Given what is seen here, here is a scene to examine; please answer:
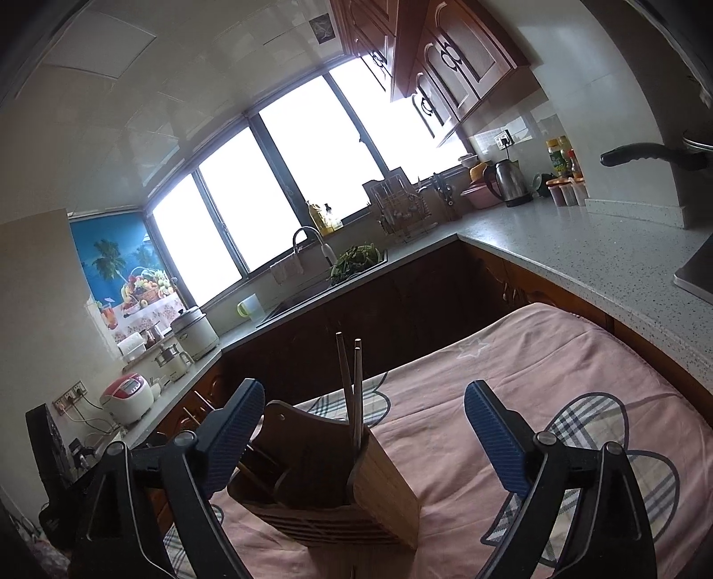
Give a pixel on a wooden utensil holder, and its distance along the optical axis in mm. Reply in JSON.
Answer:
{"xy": [383, 485], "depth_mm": 189}

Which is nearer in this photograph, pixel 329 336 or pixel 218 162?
pixel 329 336

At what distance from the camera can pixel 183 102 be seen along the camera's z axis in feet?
3.498

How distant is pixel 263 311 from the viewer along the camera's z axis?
1.766m

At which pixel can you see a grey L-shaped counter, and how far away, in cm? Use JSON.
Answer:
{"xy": [579, 249], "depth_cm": 43.2}

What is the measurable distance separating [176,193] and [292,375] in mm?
1934

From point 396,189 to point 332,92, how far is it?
3.364 feet

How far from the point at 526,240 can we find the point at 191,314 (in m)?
1.801

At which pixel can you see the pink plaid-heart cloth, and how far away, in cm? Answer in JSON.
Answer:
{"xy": [556, 356], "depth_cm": 31.1}

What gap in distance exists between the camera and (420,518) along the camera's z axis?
221mm

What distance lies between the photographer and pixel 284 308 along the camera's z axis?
64.52 inches

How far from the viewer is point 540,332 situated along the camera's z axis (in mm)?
375

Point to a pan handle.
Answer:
[637,151]

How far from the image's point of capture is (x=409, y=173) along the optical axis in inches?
68.56

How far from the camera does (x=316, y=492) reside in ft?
0.630

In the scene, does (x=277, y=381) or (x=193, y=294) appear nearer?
(x=277, y=381)

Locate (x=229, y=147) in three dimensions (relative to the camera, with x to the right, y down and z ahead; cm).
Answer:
(-107.5, -128.4, 176.5)

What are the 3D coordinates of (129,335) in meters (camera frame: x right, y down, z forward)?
(-1.663, 0.211, 1.431)

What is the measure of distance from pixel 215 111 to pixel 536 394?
7.433 ft

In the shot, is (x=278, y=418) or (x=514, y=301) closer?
(x=278, y=418)

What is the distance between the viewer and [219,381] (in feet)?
4.399
